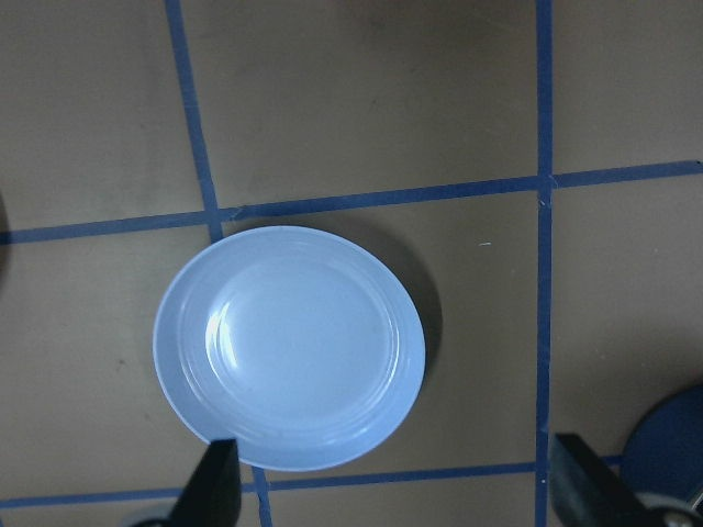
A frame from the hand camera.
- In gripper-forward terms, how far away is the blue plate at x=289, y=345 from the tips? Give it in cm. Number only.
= 23.4
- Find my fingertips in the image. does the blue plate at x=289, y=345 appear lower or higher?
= higher
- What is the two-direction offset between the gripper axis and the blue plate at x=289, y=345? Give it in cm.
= left 6.3 / down 3.2
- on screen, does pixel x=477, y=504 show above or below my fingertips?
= below
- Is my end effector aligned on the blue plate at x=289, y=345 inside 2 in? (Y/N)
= N
